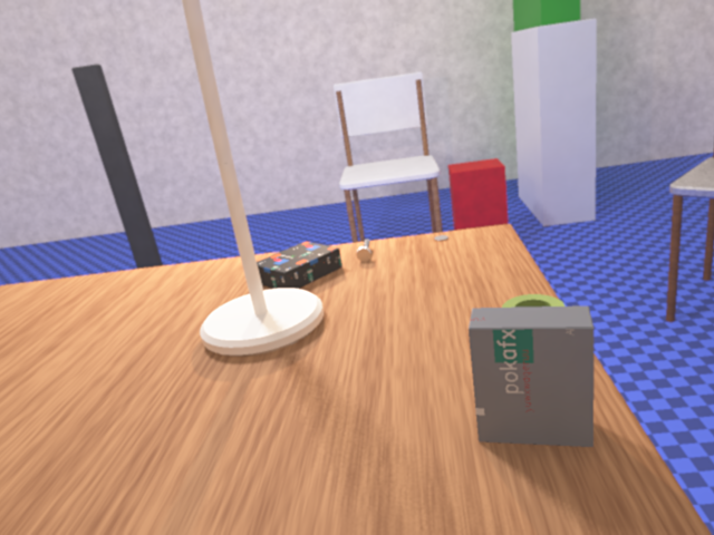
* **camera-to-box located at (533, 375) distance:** 12.5 in
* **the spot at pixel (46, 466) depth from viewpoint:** 15.9 in
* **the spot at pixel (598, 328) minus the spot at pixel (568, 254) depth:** -24.4 in
